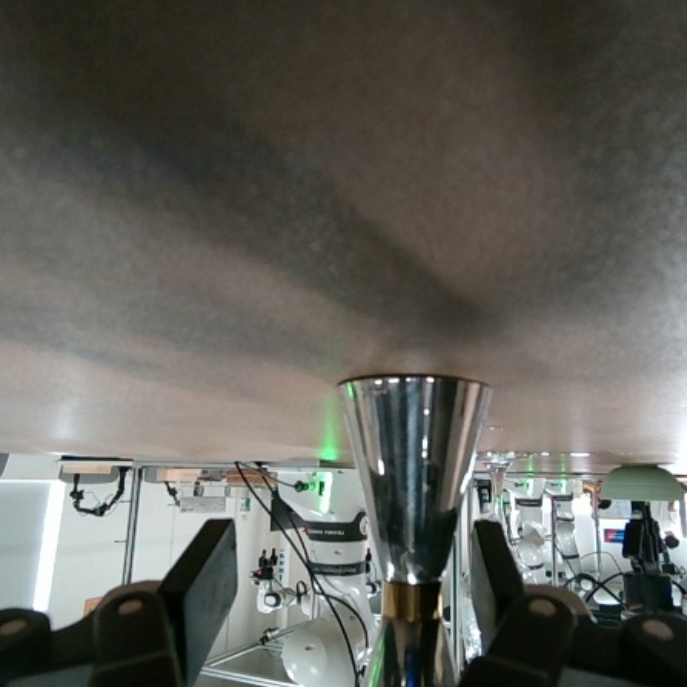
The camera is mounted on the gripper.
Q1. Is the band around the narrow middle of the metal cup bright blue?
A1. No, the band around its narrow middle is gold-coloured.

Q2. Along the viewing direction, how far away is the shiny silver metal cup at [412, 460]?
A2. 143 mm.

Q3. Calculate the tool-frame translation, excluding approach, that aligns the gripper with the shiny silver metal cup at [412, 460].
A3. 16 mm to the right, 36 mm up.

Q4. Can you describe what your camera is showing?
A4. The view appears upside down, with a shiny, tapered metal cup between two black gripper fingers against a broad grey-brown surface, and white robot arms in a bright room behind it.

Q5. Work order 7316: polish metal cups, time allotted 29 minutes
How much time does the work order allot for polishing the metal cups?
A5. 29 minutes

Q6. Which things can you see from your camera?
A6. I can see a shiny metal cup with a gold-coloured band, black gripper fingers, a grey-brown surface, white robot arms, black cables and a pale green rounded object.

